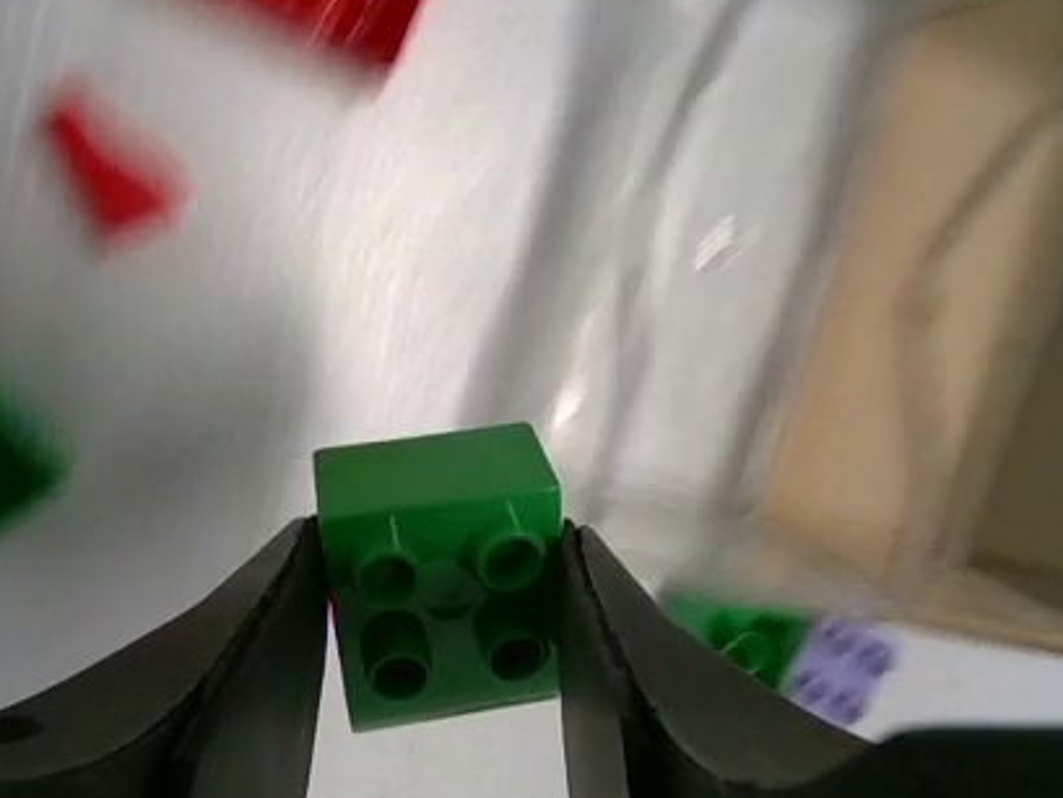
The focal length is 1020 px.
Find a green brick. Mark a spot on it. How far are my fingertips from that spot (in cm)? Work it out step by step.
Where the fingertips would meet: at (446, 549), depth ≈ 14.9 cm
Green brick: at (445, 523), depth ≈ 13.1 cm
Ahead = object depth - fingertip depth = 13.1 - 14.9 = -1.8 cm
Right of the fingertips ≈ 0.1 cm
Down from the fingertips ≈ -0.5 cm
Straight-line distance = sqrt(ahead^2 + right^2 + down^2) = sqrt((-1.8)^2 + 0.1^2 + (-0.5)^2) = 1.9 cm
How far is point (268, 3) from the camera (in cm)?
22.0
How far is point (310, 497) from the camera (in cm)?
26.4
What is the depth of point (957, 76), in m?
0.290
